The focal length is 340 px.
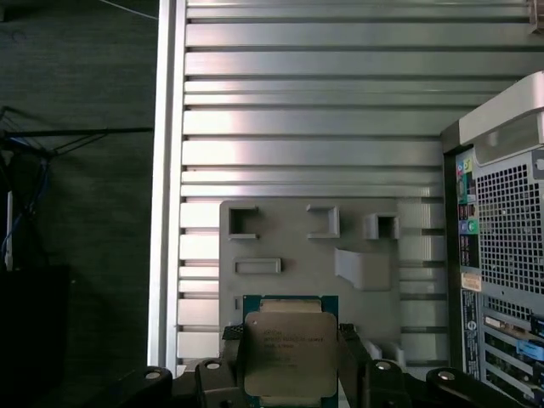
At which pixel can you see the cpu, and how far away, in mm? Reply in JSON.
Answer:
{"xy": [289, 351], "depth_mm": 152}

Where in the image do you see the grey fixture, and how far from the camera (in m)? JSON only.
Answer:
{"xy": [314, 247], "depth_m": 0.412}

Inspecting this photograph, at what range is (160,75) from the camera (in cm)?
44.1

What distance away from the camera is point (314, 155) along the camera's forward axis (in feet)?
1.407

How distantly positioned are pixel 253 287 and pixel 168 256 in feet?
0.373

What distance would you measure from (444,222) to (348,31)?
0.905 ft

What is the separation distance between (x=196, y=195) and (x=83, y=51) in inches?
51.22

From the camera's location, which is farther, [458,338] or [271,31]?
[271,31]

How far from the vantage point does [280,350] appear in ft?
0.501

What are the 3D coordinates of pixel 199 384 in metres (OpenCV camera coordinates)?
(-0.022, 0.054, 0.102)

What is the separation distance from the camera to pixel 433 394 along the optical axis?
10.3cm

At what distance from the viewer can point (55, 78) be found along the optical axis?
1.350m

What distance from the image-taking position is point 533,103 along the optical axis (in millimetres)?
264

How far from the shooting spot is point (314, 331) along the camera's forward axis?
0.503 ft

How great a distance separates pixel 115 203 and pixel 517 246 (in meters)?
1.273

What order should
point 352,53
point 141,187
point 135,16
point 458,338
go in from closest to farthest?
point 458,338
point 352,53
point 141,187
point 135,16

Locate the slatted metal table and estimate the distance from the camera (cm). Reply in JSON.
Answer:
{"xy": [297, 102], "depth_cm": 43.5}

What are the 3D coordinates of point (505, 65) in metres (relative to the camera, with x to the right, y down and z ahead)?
(0.306, -0.185, 0.434)

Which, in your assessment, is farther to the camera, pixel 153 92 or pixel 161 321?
pixel 153 92

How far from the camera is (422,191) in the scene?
0.422 meters
